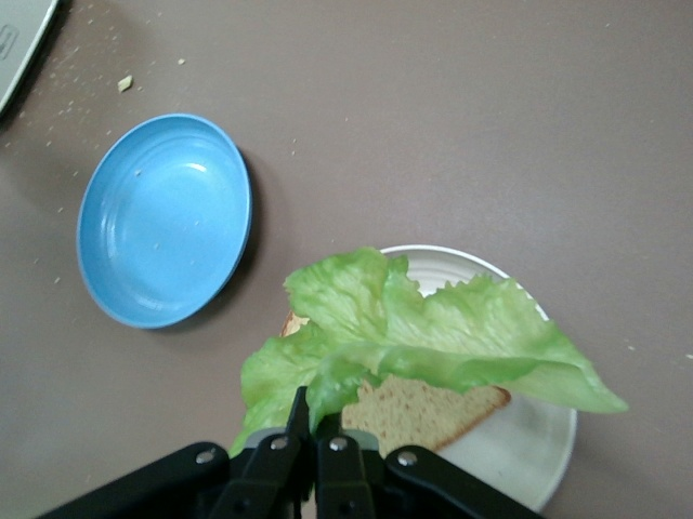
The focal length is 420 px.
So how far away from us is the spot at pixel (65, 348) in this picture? 0.433 metres
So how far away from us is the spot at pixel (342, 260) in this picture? 0.186 metres
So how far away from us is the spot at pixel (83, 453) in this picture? 0.404 metres
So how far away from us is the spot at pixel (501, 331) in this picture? 0.156 metres
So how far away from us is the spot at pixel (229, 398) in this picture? 0.359 metres
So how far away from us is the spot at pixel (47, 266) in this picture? 0.461 metres
